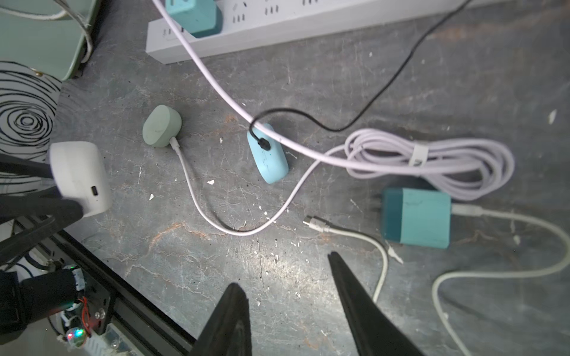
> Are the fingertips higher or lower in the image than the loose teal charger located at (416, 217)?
lower
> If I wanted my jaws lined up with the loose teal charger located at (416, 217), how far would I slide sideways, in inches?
right: 4.3 inches
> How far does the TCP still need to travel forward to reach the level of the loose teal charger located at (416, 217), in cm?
7.3 centimetres
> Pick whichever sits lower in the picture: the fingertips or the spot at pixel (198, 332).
the spot at pixel (198, 332)
